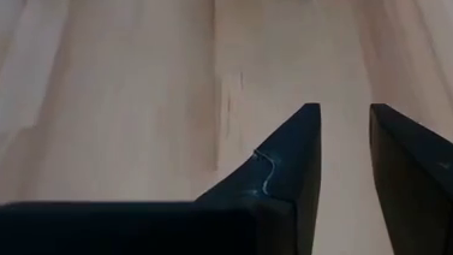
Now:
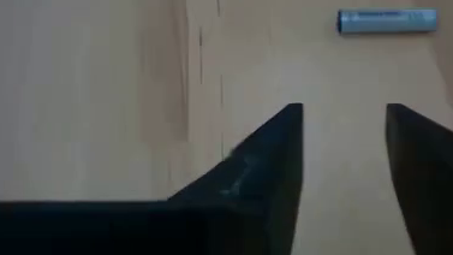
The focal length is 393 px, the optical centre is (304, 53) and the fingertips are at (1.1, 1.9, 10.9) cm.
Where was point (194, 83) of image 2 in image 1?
[223, 135]
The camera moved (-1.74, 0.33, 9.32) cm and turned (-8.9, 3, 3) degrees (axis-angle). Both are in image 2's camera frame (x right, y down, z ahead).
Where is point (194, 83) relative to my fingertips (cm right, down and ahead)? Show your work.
Match in image 1: (223, 135)
Lens distortion: small, but the parallax is too slight for a reliable depth
Depth by eye: about 17.5 cm
Right of the camera = (x - centre x) * depth / focal length = (194 - 304) * 17.5 / 393 = -4.9 cm
Down from the camera = (y - centre y) * depth / focal length = (83 - 53) * 17.5 / 393 = 1.3 cm
From the fingertips = (right, down, depth) - fingertips = (-4.9, 1.3, 17.5) - (1.1, 1.9, 10.9) = (-6.0, -0.6, 6.6) cm
Between the fingers? no
